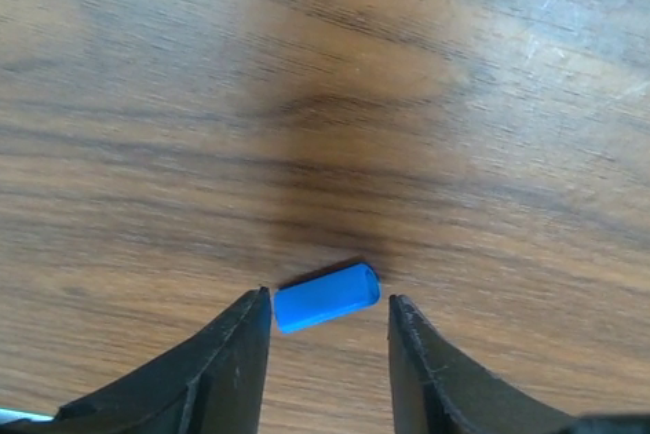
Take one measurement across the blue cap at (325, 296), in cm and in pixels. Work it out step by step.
Physical span ~ 1.3 cm
Edge pixels: (319, 276), (333, 318)
Span in pixels = sqrt((333 - 319)**2 + (318 - 276)**2) = 44 px
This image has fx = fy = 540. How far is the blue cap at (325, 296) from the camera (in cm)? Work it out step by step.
Depth = focal length * physical span / span in pixels = 540 * 1.3 / 44 = 16.0 cm
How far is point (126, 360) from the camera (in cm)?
19.1
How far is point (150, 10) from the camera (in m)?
0.112
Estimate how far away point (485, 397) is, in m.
0.078
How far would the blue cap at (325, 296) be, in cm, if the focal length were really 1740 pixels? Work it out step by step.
Depth = focal length * physical span / span in pixels = 1740 * 1.3 / 44 = 51.4 cm
